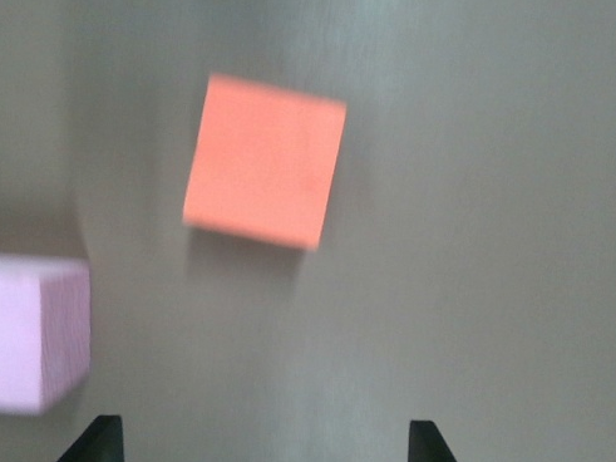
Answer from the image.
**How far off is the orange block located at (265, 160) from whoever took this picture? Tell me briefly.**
About 20.8 centimeters.

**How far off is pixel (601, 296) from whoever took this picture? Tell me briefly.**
About 28.3 centimeters.

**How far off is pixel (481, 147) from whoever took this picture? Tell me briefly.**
About 27.5 centimeters.

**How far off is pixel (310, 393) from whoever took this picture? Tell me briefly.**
About 27.6 centimeters.

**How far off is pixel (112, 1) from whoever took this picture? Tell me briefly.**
About 26.1 centimeters.

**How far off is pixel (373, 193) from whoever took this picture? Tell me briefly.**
About 27.3 centimeters.

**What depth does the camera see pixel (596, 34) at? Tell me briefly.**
The depth is 27.6 centimeters.

